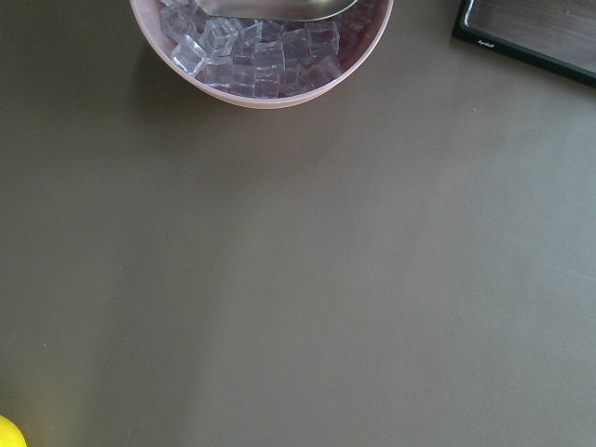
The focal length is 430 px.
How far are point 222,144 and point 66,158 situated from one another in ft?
0.46

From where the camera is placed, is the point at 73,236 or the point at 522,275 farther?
the point at 522,275

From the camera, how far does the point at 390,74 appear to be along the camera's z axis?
1.363 feet

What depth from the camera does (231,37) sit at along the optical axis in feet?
1.13

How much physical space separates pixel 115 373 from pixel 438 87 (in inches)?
15.81

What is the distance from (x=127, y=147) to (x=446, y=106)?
304 millimetres

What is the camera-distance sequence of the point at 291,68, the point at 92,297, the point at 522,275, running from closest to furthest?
the point at 291,68 → the point at 92,297 → the point at 522,275

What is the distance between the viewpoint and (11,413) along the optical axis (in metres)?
0.38

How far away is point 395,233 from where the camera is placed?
1.335 feet

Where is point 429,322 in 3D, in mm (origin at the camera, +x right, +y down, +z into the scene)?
(123, 94, 404)

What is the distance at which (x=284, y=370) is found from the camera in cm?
39.3

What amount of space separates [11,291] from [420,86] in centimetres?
42.1

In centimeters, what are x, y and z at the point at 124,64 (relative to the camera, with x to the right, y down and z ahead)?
(-16.2, -14.6, 39.9)

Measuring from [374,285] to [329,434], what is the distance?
0.14 metres

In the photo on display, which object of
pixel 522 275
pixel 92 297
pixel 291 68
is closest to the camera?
pixel 291 68

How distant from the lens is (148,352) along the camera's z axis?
38.6cm

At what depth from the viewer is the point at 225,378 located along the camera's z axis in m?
0.39

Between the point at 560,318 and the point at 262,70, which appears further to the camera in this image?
the point at 560,318

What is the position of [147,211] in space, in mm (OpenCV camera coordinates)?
(-138, -9, 393)

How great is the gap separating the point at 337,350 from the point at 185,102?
0.27 meters

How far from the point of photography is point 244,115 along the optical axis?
15.90 inches

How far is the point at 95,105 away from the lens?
39.5 centimetres

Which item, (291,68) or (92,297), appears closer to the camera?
(291,68)
